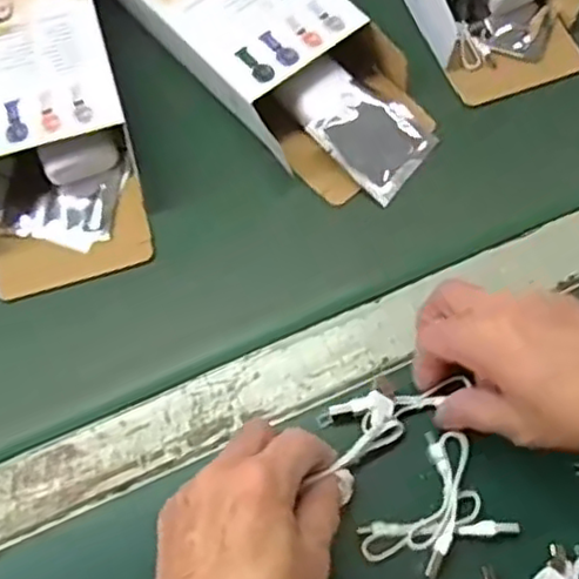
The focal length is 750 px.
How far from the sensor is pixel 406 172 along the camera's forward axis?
1.542ft

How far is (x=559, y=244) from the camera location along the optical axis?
44.0 centimetres

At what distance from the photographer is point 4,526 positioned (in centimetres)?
40.6

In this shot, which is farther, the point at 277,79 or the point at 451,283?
the point at 277,79

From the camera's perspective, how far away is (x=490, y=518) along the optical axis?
15.10 inches

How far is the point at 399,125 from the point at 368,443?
0.208 meters

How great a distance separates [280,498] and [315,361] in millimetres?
116

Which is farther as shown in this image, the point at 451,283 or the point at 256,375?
the point at 256,375

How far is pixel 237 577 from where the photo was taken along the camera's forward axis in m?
0.309

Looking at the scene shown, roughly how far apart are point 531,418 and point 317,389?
0.128 m

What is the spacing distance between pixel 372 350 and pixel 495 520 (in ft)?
0.363

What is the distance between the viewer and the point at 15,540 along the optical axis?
0.403 meters

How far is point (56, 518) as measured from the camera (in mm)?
408

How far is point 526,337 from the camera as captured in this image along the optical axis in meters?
0.336

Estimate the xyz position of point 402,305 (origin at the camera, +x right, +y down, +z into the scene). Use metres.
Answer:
(0.066, 0.009, 0.436)

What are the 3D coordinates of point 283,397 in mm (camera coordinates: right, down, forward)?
(-3, 60, 423)

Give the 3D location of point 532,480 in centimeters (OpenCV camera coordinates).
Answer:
(12.9, 10.1, 39.9)

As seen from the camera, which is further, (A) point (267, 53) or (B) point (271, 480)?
(A) point (267, 53)

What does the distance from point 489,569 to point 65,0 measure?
41.1 cm

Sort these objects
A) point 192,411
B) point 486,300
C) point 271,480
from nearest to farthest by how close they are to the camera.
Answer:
point 271,480, point 486,300, point 192,411

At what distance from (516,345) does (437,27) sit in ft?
0.826

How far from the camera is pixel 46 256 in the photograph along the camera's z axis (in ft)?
1.515

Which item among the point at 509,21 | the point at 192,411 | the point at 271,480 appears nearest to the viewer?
the point at 271,480
